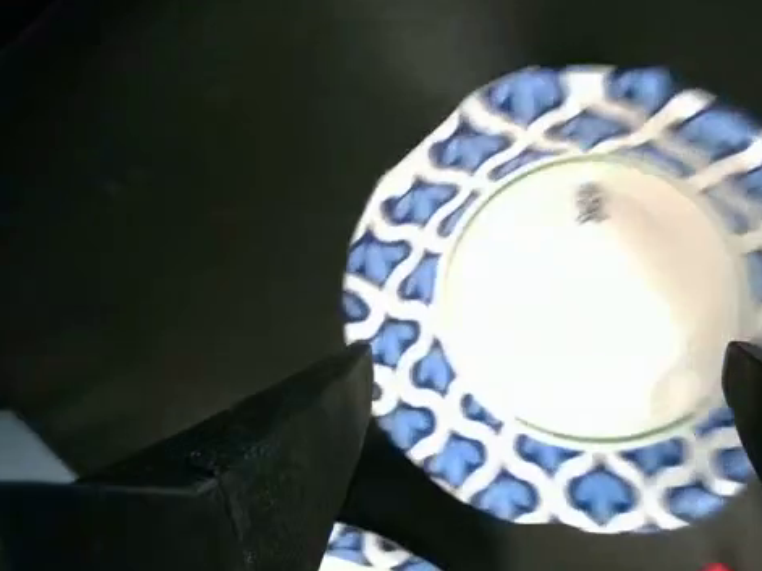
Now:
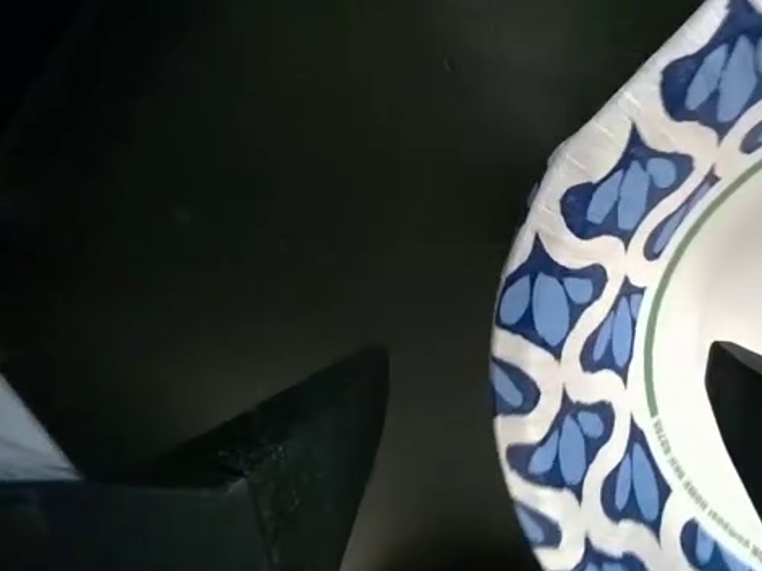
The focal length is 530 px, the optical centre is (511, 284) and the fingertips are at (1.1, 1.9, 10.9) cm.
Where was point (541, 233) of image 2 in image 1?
[370, 220]
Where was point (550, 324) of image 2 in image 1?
[375, 272]
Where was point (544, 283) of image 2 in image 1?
[372, 249]
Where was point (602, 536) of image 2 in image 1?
[409, 396]
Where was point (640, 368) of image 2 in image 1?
[437, 301]
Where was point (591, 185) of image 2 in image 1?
[397, 198]
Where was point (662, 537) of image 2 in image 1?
[446, 400]
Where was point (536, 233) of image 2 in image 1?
[368, 220]
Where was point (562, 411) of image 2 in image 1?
[385, 323]
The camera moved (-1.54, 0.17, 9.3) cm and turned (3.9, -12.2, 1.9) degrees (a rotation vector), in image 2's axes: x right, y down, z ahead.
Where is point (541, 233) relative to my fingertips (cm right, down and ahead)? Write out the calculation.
Match in image 1: (370, 220)
Lens distortion: small
Corrected for the turn = (370, 220) rotated by (-3.9, 12.2, -1.9) degrees = (485, 261)
Parallax in x = 485 - 541 = -56 px
Pixels from centre = 485 - 511 = -26 px
Depth = (focal length × move right - pixels from centre × move ahead) / parallax = (530 × (-1.54) - (-26) × 9.3) / (-56) = (-816.2 - (-241.8)) / (-56) = -574.4 / (-56) = 10.3 cm
Right of the camera = (x - centre x) × depth / focal length = (541 - 511) × 10.3 / 530 = 0.6 cm
Down from the camera = (y - centre y) × depth / focal length = (233 - 284) × 10.3 / 530 = -1.0 cm
Offset = (right, down, depth) - fingertips = (0.6, -1.0, 10.3) - (1.1, 1.9, 10.9) = (-0.5, -2.9, -0.6) cm
Between the fingers? no
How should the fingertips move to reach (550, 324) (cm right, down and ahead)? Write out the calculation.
Match in image 1: (375, 272)
Lens distortion: small
Corrected for the turn = (375, 272) rotated by (-3.9, 12.2, -1.9) degrees = (491, 311)
Parallax in x = 491 - 550 = -59 px
Pixels from centre = 491 - 511 = -20 px
Depth = (focal length × move right - pixels from centre × move ahead) / parallax = (530 × (-1.54) - (-20) × 9.3) / (-59) = (-816.2 - (-186)) / (-59) = -630.2 / (-59) = 10.7 cm
Right of the camera = (x - centre x) × depth / focal length = (550 - 511) × 10.7 / 530 = 0.8 cm
Down from the camera = (y - centre y) × depth / focal length = (324 - 284) × 10.7 / 530 = 0.8 cm
Offset = (right, down, depth) - fingertips = (0.8, 0.8, 10.7) - (1.1, 1.9, 10.9) = (-0.3, -1.1, -0.2) cm
Between the fingers? maybe
